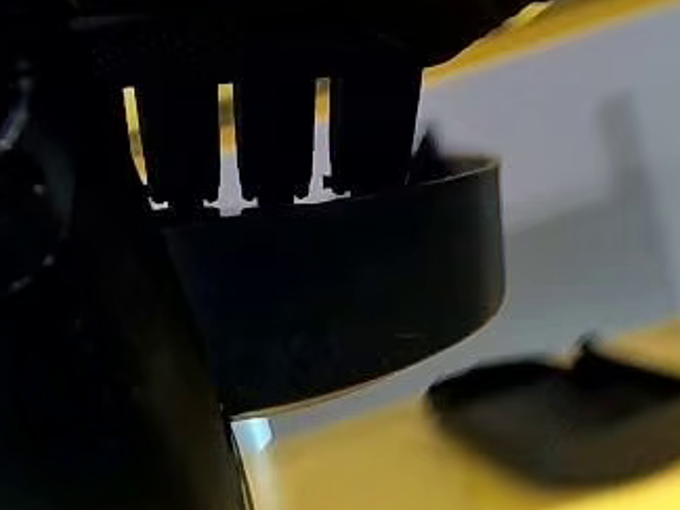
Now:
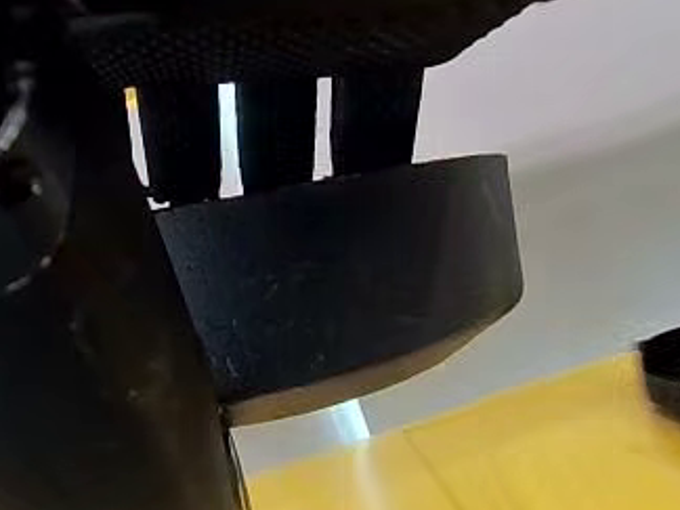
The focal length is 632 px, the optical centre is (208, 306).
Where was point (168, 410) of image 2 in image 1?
on the gripper
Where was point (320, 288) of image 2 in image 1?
moved
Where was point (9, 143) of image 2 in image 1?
on the gripper
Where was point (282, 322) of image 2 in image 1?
moved
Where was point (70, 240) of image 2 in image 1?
on the gripper
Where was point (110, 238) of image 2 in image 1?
on the gripper
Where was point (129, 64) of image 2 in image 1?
on the gripper
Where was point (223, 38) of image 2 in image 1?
on the gripper
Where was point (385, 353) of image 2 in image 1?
on the gripper
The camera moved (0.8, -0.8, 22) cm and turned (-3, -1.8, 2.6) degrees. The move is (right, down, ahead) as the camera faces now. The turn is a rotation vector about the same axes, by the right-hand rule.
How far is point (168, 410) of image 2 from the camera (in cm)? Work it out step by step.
Same point in image 1: it moves with the camera, so can't triangulate
Depth ≈ 6.3 cm
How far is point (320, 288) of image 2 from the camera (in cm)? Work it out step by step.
Same point in image 1: it moved, so can't triangulate
Depth ≈ 8.2 cm
